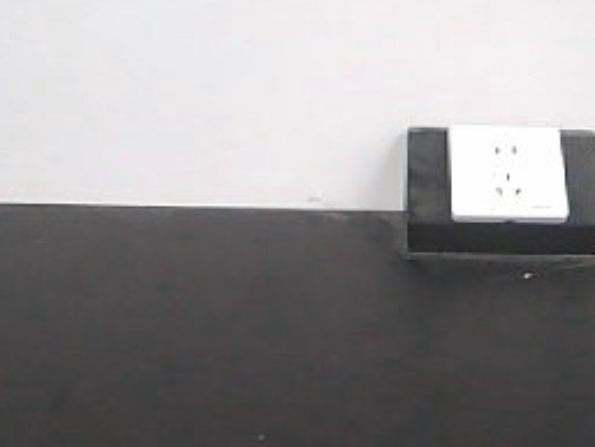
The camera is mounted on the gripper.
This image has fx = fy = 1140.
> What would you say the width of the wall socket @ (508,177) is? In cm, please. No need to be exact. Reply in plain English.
To grasp the wall socket @ (508,177), the gripper must open about 9 centimeters.
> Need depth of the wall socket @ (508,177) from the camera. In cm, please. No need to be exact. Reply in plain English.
The distance between the lens and the wall socket @ (508,177) is 84 centimeters.
